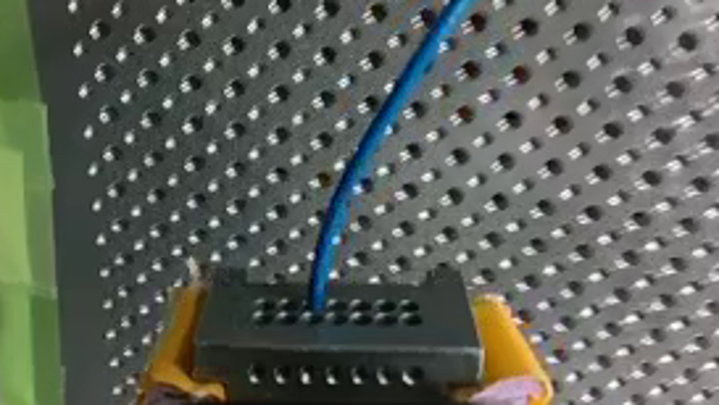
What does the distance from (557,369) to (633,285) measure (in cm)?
6.0

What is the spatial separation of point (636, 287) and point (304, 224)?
0.509 ft

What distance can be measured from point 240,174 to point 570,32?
0.158 meters

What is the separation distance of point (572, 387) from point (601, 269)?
6.8 cm

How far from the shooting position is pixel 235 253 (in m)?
0.389

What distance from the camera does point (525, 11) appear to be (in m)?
0.316

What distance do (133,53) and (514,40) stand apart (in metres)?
0.165

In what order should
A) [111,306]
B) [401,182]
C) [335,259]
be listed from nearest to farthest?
[401,182], [335,259], [111,306]

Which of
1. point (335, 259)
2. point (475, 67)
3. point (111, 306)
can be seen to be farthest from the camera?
point (111, 306)

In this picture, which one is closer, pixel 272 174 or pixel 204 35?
pixel 204 35

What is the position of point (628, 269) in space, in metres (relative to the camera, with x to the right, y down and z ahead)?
(0.121, 0.030, 0.364)

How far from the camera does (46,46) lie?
351 millimetres

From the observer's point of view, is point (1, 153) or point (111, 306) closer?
point (1, 153)

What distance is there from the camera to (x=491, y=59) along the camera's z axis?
32.7 centimetres

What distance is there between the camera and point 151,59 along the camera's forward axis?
0.346 m

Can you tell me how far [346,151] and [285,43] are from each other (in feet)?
0.179

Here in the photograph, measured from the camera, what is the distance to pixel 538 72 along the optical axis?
32.7cm

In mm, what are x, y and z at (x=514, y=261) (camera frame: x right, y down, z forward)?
(72, 28, 373)

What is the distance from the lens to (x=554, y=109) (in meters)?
0.333

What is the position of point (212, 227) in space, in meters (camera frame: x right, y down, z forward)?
(-0.072, 0.012, 0.385)

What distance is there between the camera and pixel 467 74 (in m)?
0.335

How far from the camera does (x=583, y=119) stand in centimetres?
33.4

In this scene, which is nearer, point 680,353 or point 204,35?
point 204,35
